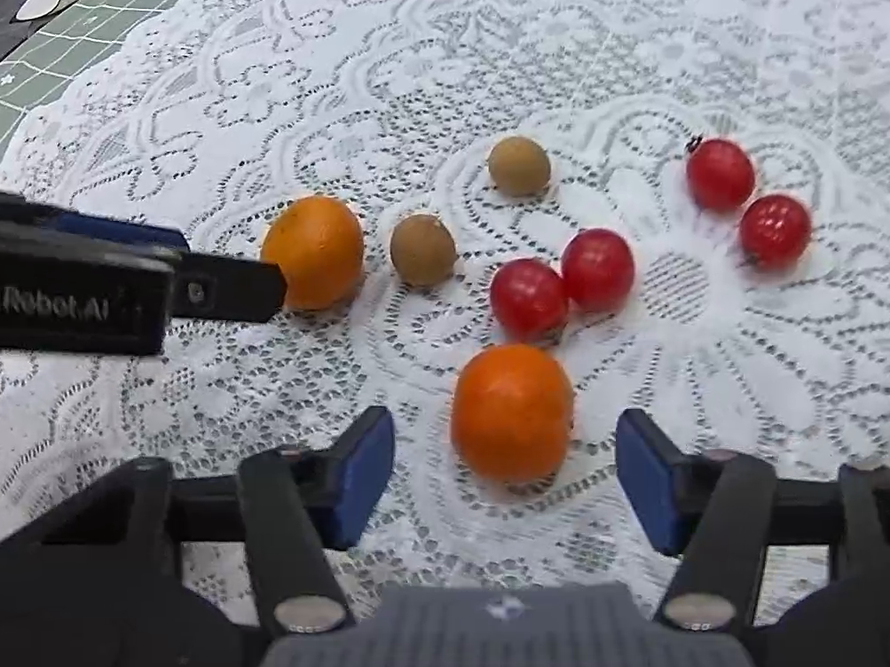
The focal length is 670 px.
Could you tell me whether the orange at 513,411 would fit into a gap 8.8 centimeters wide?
yes
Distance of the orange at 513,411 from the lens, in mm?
194 millimeters
